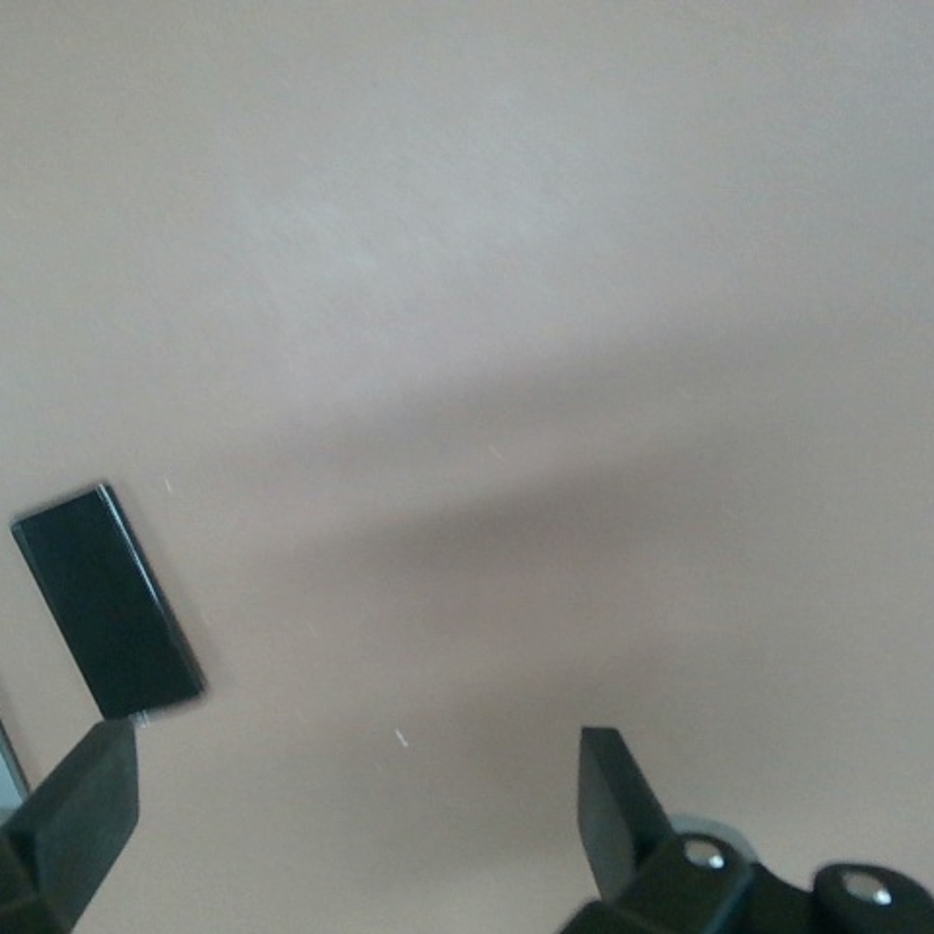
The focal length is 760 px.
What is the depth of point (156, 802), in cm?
52.8
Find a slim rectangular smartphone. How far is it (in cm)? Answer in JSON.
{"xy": [80, 545], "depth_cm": 48.7}
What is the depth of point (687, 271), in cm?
43.4
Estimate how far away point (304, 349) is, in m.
0.456
